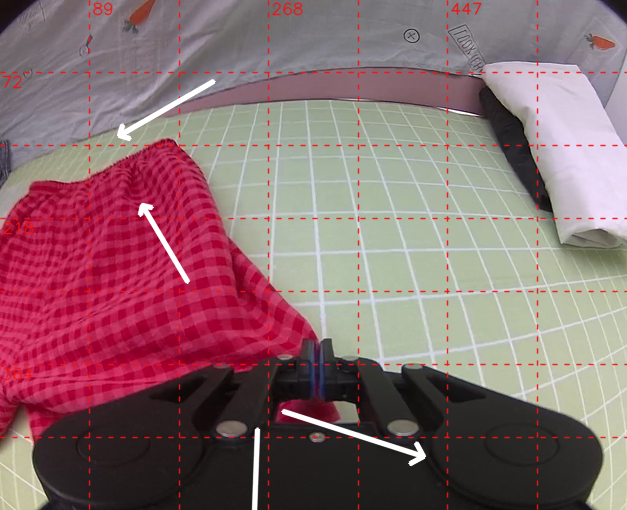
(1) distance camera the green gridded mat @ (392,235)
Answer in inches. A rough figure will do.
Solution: 10
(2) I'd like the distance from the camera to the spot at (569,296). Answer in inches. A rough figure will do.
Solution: 9
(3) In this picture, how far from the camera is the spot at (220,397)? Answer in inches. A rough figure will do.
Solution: 3
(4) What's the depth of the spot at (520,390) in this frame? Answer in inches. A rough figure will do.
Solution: 7
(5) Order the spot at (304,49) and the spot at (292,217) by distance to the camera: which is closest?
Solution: spot at (292,217)
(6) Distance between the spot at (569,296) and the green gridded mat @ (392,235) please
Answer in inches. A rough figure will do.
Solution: 8
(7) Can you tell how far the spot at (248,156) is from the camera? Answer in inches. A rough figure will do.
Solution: 12
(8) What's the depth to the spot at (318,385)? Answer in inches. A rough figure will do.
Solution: 4
